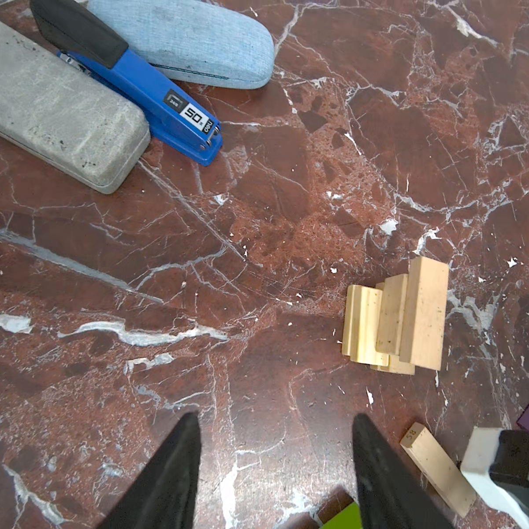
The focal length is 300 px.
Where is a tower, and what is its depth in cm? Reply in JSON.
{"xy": [397, 316], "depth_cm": 23.2}
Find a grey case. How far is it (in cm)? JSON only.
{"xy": [13, 91], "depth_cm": 21.7}
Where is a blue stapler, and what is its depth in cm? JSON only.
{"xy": [156, 99], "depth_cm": 23.2}
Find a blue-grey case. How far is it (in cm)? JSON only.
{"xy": [188, 42], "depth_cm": 25.3}
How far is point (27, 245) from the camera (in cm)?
23.2
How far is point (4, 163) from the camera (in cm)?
23.9
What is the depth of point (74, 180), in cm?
24.9
